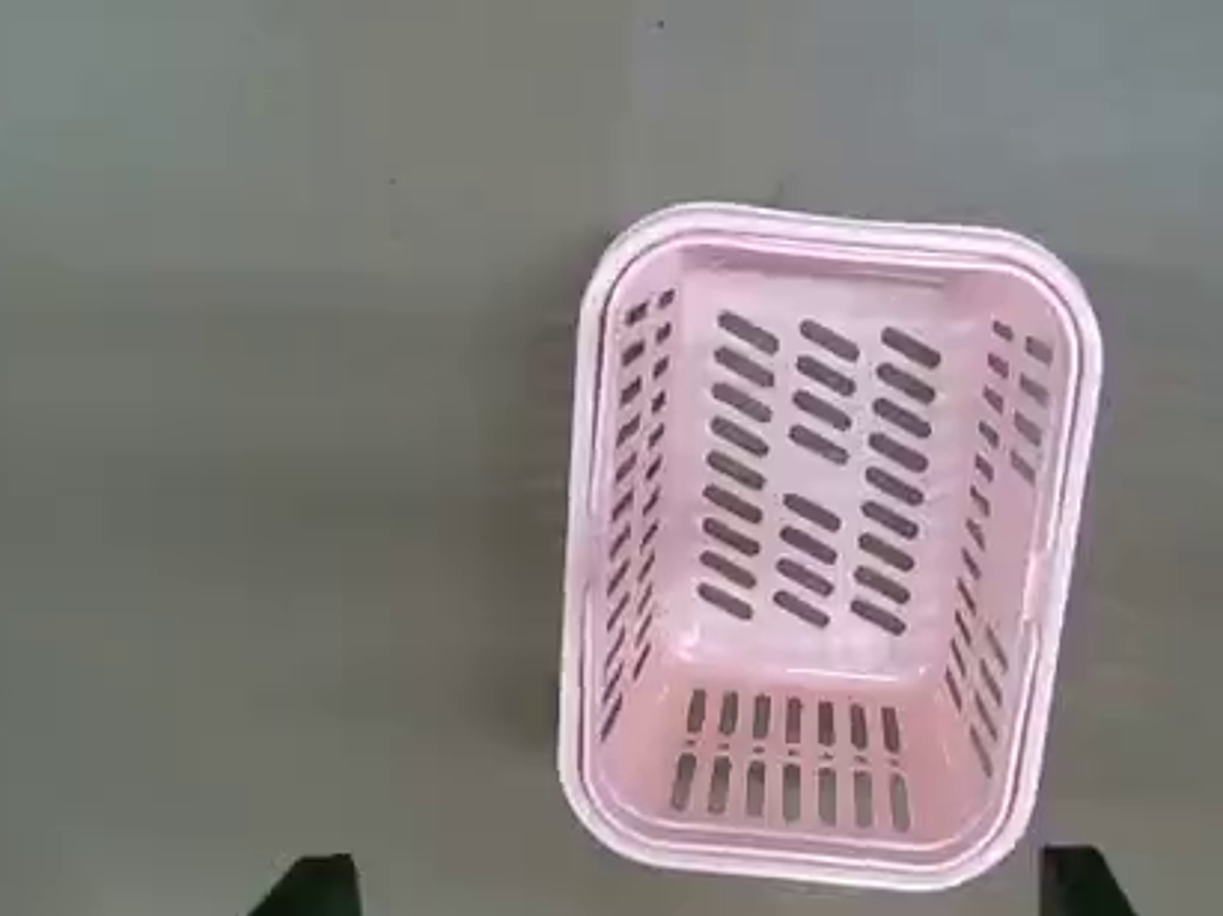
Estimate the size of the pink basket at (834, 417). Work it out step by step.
Real size ≈ 26.9 cm
Edges: (789, 875), (852, 224)
Size in pixels = √((852 - 789)² + (875 - 224)²) = 654 px
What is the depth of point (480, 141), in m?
0.567
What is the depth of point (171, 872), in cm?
66.7
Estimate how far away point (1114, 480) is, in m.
0.597
